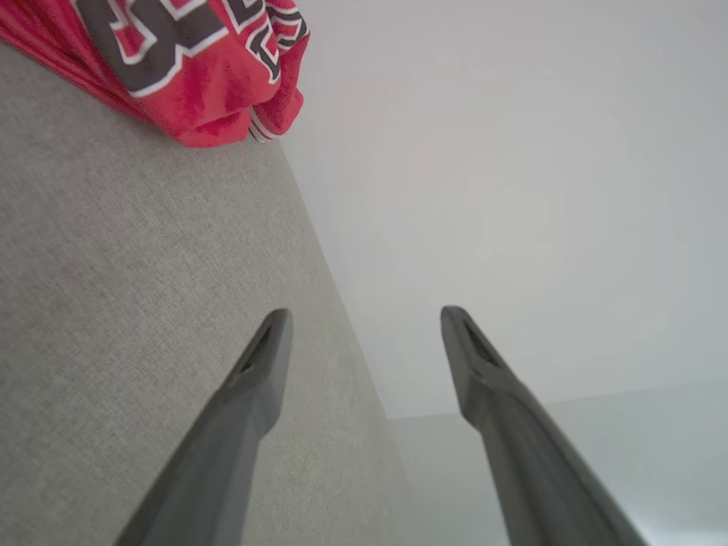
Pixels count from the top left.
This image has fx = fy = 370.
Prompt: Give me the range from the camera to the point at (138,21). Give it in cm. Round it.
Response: 14

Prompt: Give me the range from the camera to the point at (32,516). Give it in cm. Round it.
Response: 12

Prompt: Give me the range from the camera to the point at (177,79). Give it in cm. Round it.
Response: 16

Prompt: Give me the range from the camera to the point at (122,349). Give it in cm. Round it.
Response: 16

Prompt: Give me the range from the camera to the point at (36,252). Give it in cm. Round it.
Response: 14

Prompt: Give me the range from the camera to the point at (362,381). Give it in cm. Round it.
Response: 46

